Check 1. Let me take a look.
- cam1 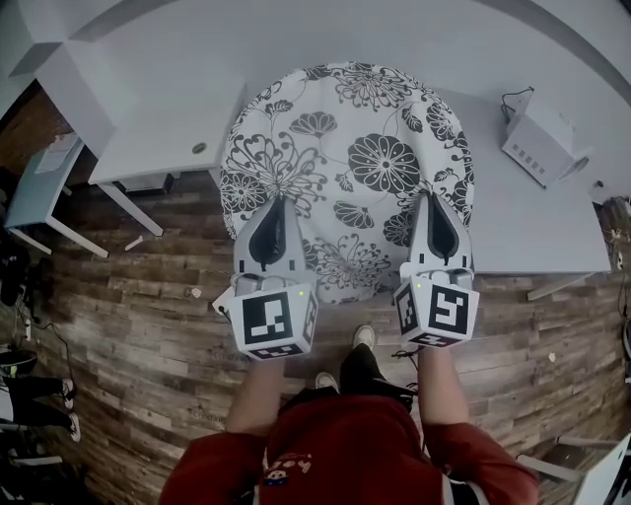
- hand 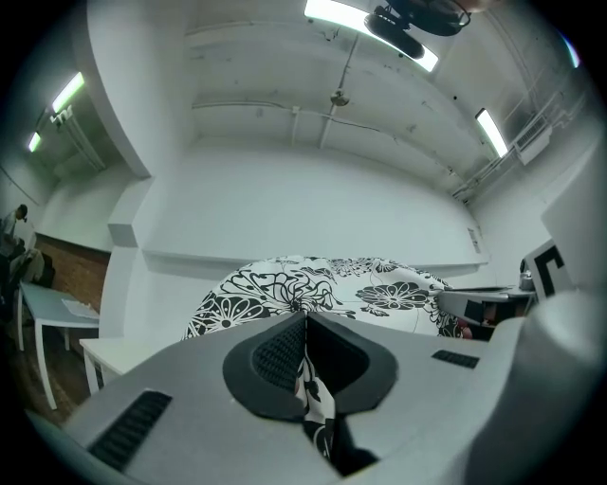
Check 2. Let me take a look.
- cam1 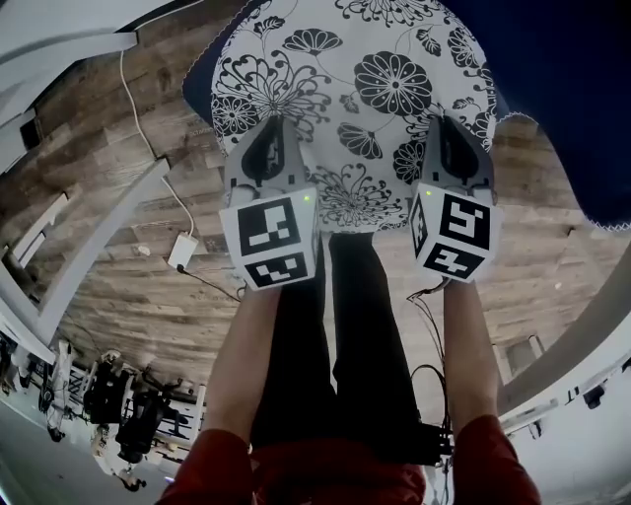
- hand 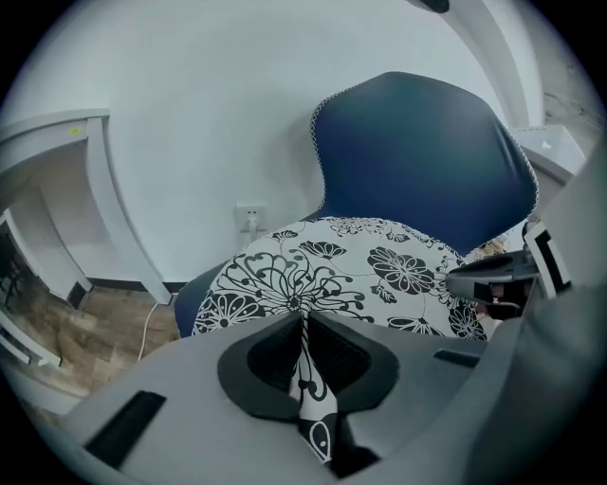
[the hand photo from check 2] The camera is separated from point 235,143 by 27.9 centimeters.
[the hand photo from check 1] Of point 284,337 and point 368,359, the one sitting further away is point 284,337.
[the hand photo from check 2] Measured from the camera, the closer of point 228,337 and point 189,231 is point 228,337.
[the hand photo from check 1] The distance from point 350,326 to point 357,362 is 2.3 centimeters.
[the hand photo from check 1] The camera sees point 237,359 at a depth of 4.9 centimeters.
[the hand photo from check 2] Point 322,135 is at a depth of 25.3 centimeters.
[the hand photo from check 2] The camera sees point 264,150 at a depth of 30.4 centimeters.
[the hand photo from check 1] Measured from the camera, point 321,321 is 8.3 centimeters away.
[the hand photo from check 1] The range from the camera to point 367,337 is 6.4 centimeters.
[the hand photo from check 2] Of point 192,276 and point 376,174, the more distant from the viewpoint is point 192,276.
